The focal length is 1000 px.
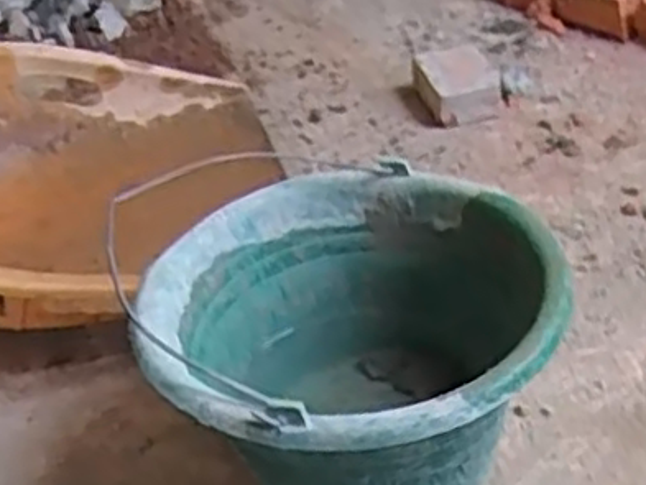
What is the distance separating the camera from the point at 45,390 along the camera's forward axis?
0.806 m

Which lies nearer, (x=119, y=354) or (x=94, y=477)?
(x=94, y=477)

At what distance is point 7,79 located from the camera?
0.997 meters

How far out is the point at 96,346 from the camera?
829 millimetres

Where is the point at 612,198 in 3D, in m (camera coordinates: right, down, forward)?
(0.268, -0.042, 0.916)

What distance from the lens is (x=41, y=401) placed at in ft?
2.616

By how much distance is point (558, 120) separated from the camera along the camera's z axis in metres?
1.027

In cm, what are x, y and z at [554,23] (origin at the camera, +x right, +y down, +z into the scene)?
(27.0, -25.3, 116.7)

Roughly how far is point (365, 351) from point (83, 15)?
65.1cm

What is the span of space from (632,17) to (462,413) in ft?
2.489

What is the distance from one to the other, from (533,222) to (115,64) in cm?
55.5

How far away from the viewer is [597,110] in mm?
1029

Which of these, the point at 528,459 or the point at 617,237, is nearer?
the point at 528,459

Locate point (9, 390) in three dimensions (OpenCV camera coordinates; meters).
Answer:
(-0.248, 0.118, 0.810)

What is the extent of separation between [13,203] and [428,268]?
1.503 ft

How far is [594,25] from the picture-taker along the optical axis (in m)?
1.145

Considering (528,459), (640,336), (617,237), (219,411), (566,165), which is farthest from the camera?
(566,165)

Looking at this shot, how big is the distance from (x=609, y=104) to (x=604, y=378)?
1.270 ft

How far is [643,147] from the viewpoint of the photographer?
0.975 meters

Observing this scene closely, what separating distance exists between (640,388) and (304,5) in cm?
71.4

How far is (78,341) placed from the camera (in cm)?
82.9

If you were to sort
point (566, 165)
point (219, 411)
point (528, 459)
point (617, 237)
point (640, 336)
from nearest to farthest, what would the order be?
1. point (219, 411)
2. point (528, 459)
3. point (640, 336)
4. point (617, 237)
5. point (566, 165)

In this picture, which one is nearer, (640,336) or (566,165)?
(640,336)
